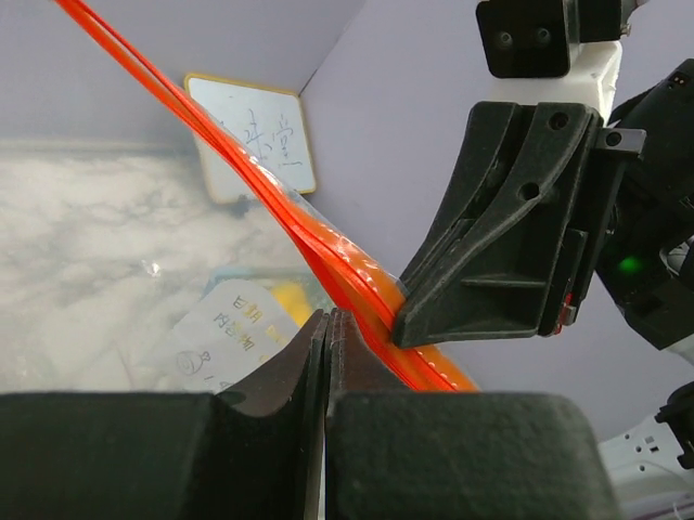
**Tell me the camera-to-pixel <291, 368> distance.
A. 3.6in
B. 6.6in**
A

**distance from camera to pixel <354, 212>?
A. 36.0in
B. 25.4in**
A

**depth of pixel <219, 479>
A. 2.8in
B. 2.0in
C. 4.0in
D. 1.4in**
D

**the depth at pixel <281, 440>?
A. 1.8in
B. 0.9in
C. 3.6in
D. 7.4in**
A

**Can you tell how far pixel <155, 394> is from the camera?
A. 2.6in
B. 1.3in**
B

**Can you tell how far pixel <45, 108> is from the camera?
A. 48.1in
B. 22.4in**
B

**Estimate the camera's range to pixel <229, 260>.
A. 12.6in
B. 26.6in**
B

